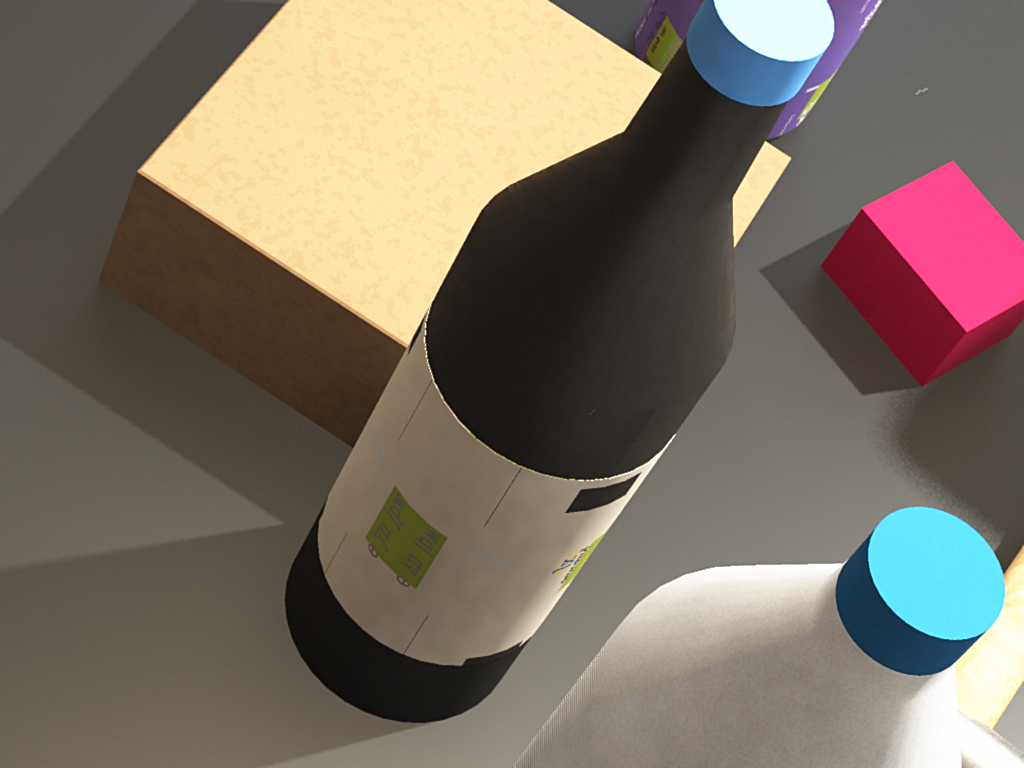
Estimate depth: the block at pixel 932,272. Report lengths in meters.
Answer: 0.972
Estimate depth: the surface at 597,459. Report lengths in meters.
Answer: 0.723
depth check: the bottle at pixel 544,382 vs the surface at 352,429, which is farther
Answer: surface at 352,429
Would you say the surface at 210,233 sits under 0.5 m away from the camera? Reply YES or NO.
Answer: NO
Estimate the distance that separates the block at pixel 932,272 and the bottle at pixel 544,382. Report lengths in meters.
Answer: 0.310
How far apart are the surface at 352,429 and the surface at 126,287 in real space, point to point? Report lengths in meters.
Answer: 0.087
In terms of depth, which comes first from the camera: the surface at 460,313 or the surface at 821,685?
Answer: surface at 821,685
